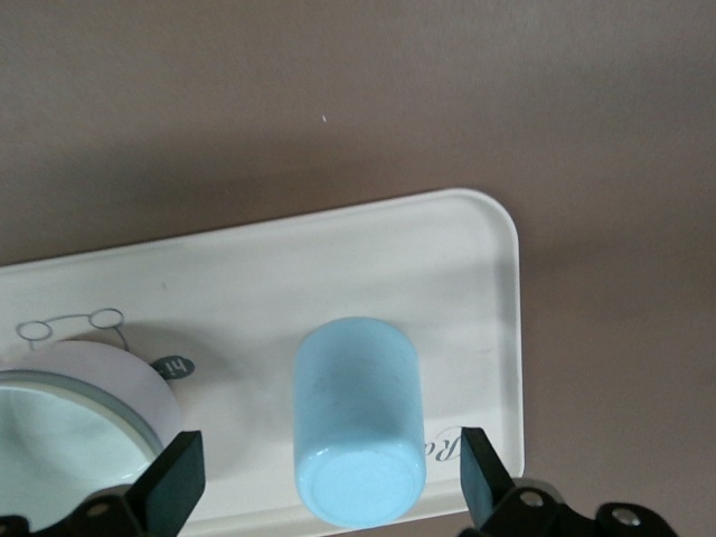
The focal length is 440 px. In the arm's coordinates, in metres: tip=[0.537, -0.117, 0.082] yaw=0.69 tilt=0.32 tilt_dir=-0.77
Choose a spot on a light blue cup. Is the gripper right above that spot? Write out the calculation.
Light blue cup: at (359, 436)
Spot straight below the gripper: (336, 353)
Offset right in the picture ≈ 0.009 m
Offset up in the picture ≈ -0.006 m
Picture right, in the arm's axes = (cos(yaw), sin(yaw)) = (cos(0.69), sin(0.69)) = (0.771, 0.637)
Picture up, in the arm's axes = (-sin(yaw), cos(yaw)) = (-0.637, 0.771)
Move = offset right × picture right + offset up × picture up = 0.009 × (0.771, 0.637) + (-0.006) × (-0.637, 0.771) = (0.011, 0.001) m
Goal = tip + move = (0.537, -0.117) + (0.011, 0.001) = (0.548, -0.116) m
Distance to move = √(0.011² + 0.001²) = 0.011 m
Lined up (within 0.02 m)? 0.011 < 0.02, so yes
